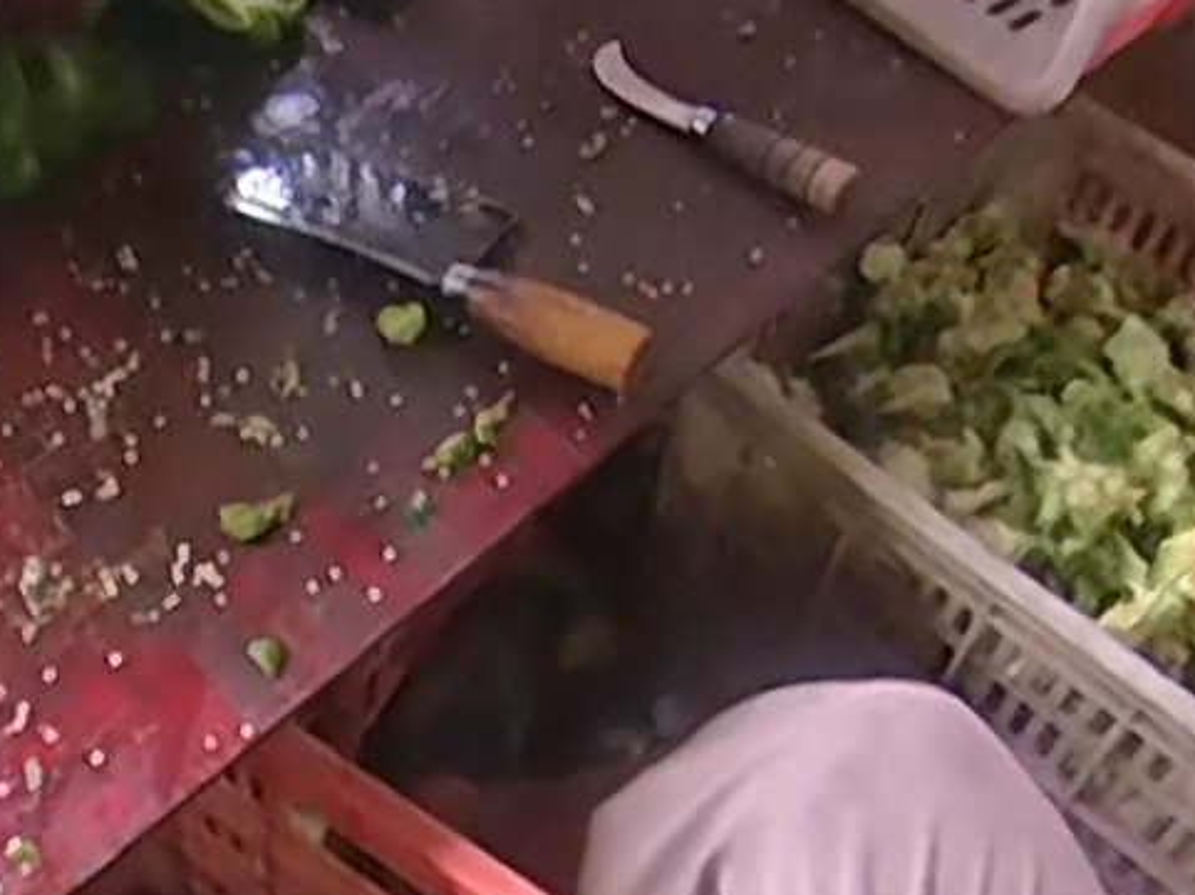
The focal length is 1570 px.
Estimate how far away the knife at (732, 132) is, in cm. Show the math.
Edges: (591, 60), (846, 195)
Physical span across the line of sight ≈ 14.8 cm
Span in pixels = sqrt((846 - 591)^2 + (195 - 60)^2) = 289 px
Depth = focal length * physical span / span in pixels = 1570 * 14.8 / 289 = 80.4 cm
